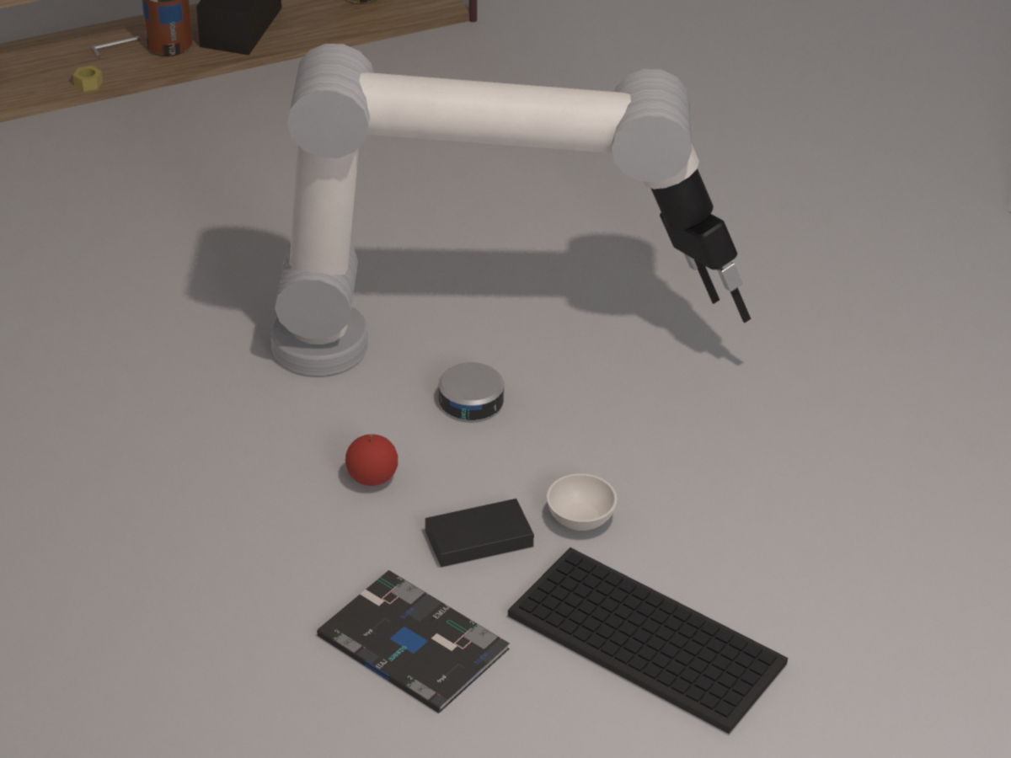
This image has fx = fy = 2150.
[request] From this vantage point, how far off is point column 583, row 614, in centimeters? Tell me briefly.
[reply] The camera is separated from point column 583, row 614 by 250 cm.
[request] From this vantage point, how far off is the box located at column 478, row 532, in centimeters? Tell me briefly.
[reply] The camera is separated from the box located at column 478, row 532 by 259 cm.
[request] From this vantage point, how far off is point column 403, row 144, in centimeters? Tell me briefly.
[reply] The camera is separated from point column 403, row 144 by 326 cm.
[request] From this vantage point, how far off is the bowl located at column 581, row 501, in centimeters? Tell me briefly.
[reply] The camera is separated from the bowl located at column 581, row 501 by 266 cm.
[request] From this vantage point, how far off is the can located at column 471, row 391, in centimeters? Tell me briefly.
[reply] The camera is separated from the can located at column 471, row 391 by 277 cm.
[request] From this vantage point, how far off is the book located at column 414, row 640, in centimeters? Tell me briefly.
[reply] The camera is separated from the book located at column 414, row 640 by 247 cm.
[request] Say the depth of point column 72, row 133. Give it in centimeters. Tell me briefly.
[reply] The depth of point column 72, row 133 is 326 cm.
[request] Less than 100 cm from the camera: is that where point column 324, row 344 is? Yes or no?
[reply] no
